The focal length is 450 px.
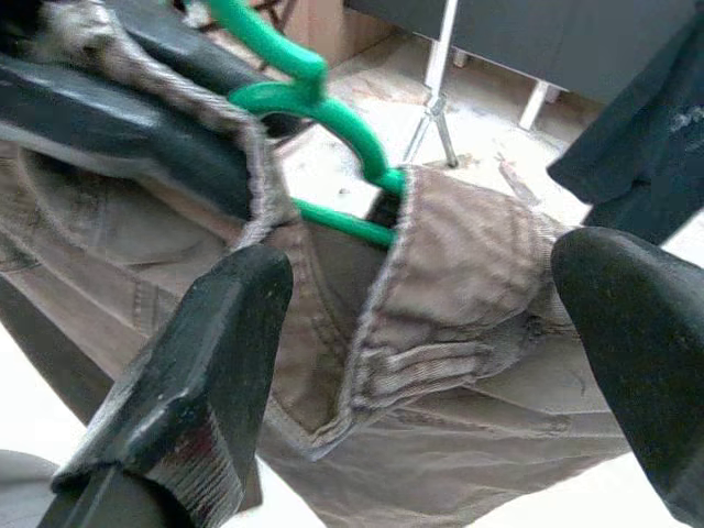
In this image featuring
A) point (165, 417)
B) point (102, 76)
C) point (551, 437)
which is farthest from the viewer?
point (551, 437)

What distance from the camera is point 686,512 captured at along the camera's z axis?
0.208ft

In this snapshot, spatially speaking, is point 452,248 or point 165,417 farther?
point 452,248

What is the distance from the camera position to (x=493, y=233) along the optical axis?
0.338 feet

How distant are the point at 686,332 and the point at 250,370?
0.066m

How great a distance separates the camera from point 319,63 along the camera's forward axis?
84 mm

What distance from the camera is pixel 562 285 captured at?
0.323 feet

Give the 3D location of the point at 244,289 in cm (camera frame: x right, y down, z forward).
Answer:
(-1.8, 0.5, 7.2)

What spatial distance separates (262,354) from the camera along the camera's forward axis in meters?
0.080

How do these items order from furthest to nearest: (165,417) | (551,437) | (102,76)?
(551,437) > (102,76) > (165,417)

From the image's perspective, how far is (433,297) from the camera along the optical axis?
0.331 ft

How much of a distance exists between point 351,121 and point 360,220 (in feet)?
0.097

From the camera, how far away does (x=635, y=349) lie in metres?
0.073

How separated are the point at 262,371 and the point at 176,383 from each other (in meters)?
0.025

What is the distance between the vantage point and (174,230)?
0.370ft

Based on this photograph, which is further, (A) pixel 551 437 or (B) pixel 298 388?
(A) pixel 551 437

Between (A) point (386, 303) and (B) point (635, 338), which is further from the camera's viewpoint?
(A) point (386, 303)

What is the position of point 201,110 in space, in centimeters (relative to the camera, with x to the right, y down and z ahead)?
(-3.4, -3.2, 9.7)

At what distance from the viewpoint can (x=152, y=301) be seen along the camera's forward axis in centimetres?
12.9

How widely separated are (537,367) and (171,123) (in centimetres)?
11.2

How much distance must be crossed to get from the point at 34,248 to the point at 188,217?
0.193 ft

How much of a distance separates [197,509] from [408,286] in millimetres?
58

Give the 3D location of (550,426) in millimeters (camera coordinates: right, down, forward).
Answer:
(61, 54, 140)
